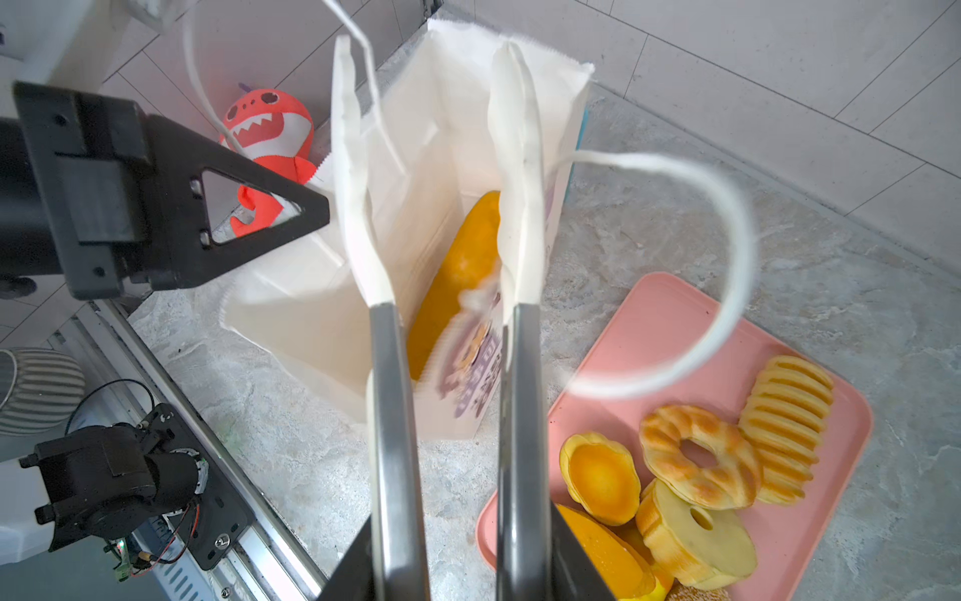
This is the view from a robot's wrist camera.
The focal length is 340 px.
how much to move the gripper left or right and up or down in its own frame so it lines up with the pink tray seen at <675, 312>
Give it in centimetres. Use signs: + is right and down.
(+26.5, +8.6)
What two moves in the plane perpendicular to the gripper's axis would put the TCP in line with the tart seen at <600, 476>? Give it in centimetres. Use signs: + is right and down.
(+13.8, +18.4)
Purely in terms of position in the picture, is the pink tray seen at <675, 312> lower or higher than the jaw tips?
higher
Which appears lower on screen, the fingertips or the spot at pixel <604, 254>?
the fingertips
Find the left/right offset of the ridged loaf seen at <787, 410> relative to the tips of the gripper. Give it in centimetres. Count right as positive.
+33.0
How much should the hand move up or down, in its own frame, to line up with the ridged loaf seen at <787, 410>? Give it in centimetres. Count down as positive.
+13.7
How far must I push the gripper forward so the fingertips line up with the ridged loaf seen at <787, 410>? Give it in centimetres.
20.2
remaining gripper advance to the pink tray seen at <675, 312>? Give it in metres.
0.310
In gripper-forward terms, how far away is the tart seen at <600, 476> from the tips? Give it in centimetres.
17.0
